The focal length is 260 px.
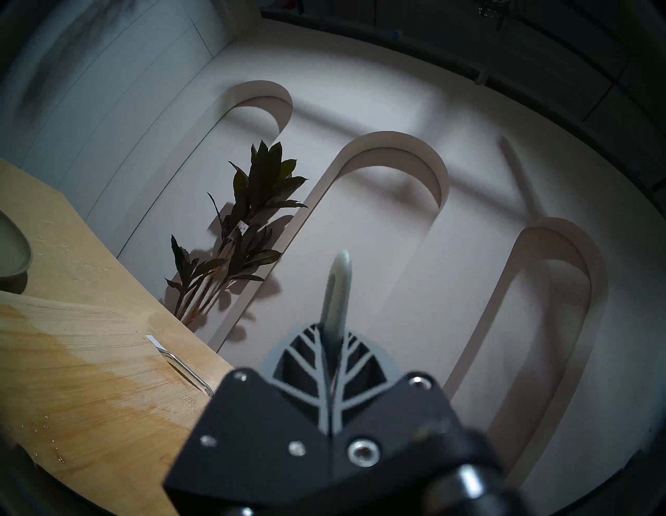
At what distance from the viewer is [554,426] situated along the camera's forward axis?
3.826 feet

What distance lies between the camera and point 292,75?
200.8cm

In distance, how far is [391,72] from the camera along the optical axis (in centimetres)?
190.7

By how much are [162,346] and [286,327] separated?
1.412 m

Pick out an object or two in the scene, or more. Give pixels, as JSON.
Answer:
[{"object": "pale blue-grey knife handle", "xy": [338, 288]}]

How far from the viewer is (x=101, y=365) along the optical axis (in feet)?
0.605

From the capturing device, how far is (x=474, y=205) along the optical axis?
1.549 meters

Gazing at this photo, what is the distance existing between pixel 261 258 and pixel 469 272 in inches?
49.49

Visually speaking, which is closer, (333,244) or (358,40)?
(333,244)

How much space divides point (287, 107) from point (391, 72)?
0.931m

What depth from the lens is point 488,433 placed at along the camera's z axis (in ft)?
4.480

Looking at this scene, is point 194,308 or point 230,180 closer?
point 194,308

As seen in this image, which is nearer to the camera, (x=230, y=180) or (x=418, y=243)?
(x=418, y=243)

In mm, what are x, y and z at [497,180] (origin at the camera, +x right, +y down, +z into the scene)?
(1120, -521, 1575)

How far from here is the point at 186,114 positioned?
2040 mm

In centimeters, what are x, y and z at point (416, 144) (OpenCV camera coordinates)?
(63.2, -82.9, 177.4)

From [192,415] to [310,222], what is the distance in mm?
1702

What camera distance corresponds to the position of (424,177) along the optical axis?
184.7cm
